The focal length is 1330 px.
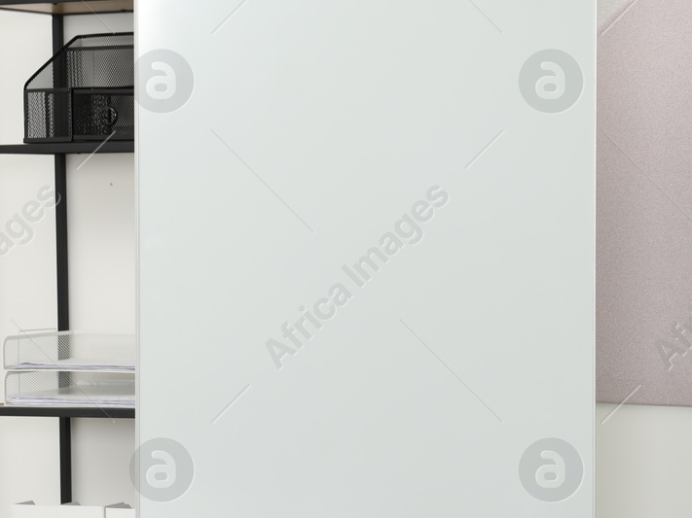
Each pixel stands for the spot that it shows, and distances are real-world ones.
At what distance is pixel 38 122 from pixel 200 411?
89 cm

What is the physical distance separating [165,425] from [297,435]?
0.27 meters

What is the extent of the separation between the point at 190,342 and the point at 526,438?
0.71m

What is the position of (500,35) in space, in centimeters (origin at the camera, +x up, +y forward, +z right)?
(45, 266, 31)

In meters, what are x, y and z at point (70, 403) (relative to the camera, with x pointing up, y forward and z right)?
(-0.33, 3.00, -0.62)

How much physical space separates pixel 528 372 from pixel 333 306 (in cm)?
41

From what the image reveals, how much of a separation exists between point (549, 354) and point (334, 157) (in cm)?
59

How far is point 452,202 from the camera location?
2666mm

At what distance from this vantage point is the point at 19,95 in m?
3.44

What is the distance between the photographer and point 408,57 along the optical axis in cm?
267

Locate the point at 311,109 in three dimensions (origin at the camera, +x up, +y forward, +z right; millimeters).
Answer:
(301, 2681, -68)

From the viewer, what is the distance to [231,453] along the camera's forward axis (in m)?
2.69

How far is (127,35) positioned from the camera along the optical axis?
3086mm

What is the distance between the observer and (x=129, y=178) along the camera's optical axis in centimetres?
335

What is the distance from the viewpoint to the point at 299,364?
106 inches

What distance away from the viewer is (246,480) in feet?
8.82

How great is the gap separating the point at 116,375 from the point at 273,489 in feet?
1.83

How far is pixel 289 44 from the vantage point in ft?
8.83
